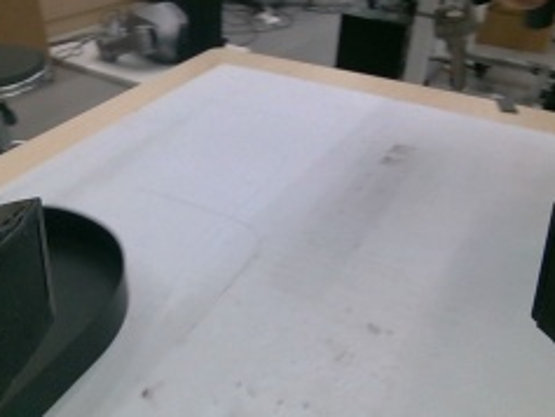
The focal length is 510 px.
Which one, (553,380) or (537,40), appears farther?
(537,40)

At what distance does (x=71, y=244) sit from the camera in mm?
372

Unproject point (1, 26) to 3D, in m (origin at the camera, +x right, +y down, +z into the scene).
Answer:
(-1.091, -0.716, 1.902)

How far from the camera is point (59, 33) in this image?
2716mm

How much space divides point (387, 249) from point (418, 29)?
1818 mm

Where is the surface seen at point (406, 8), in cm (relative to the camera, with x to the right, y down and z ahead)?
(81.9, -128.4, 327.4)

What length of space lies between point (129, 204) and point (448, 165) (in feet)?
1.026

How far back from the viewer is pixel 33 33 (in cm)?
204.9

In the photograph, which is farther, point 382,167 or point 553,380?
point 382,167

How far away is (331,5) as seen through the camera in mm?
3488

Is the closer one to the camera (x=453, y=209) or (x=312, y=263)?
(x=312, y=263)

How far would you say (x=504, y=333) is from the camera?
340 mm

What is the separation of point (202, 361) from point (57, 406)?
0.083 metres

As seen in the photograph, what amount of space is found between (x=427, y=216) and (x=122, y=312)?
10.38 inches

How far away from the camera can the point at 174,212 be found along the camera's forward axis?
0.423 meters

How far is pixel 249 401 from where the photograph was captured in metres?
0.284

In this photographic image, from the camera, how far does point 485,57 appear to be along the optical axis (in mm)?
2475

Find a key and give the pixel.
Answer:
[455, 26]
